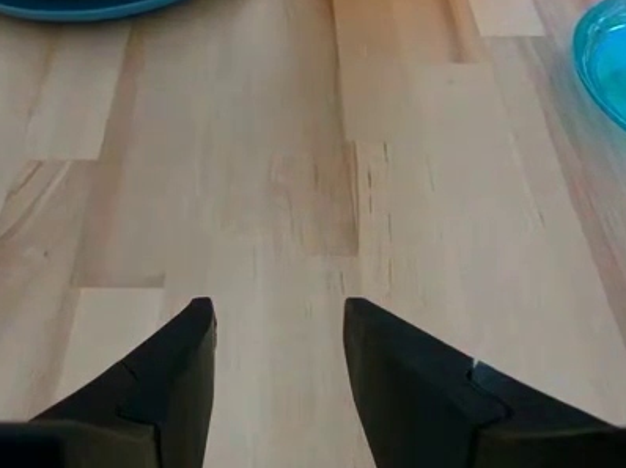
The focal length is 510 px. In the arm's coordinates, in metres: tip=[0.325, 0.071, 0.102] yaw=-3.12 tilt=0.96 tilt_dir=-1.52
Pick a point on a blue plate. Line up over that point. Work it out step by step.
Blue plate: pixel (16, 3)
Spot straight below the gripper: (279, 437)
Offset right in the image ~ -0.163 m
Offset up in the image ~ 0.268 m
Image right, in the arm's axes = (cos(yaw), sin(yaw)) = (cos(-3.12), sin(-3.12)) = (-1.000, -0.022)
Image up, in the arm's axes = (-sin(yaw), cos(yaw)) = (0.022, -1.000)
Move = offset right * image right + offset up * image up = -0.163 * (-1.000, -0.022) + 0.268 * (0.022, -1.000) = (0.169, -0.264) m
Target = tip + move = (0.325, 0.071) + (0.169, -0.264) = (0.494, -0.193) m
Length of the move = sqrt(0.169**2 + (-0.264)**2) = 0.313 m
Lined up before the move (within 0.02 m)? 0.313 >= 0.02, so no
